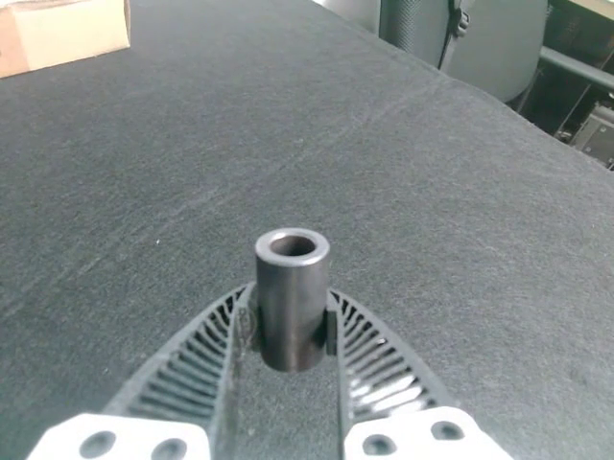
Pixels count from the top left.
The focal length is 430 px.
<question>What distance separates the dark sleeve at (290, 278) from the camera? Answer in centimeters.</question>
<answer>11.2 cm</answer>
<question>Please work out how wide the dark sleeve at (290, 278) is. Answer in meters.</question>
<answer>0.019 m</answer>
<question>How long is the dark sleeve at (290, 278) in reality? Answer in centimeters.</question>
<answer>4.1 cm</answer>
